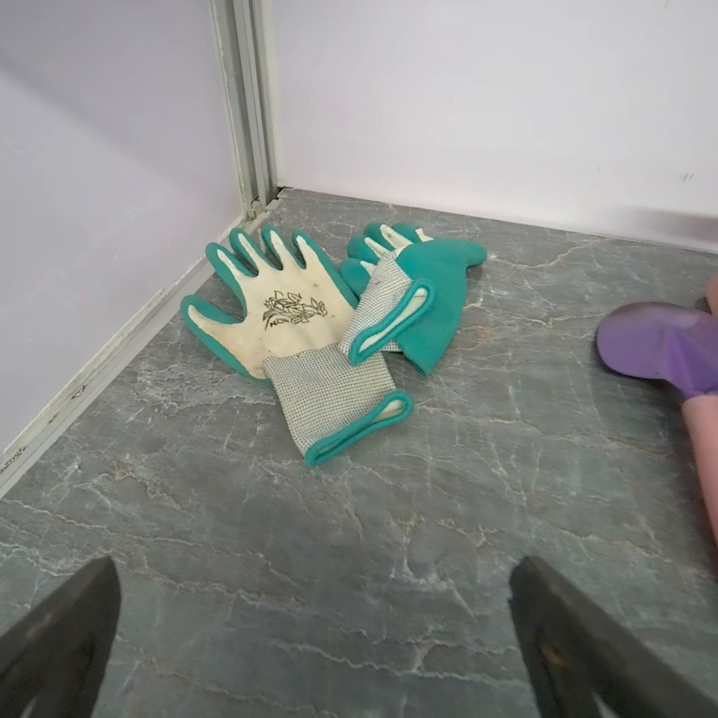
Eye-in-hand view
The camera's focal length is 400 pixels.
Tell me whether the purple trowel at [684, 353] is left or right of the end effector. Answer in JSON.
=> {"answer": "right"}
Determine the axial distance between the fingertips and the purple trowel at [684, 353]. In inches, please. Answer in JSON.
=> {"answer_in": 5.3}
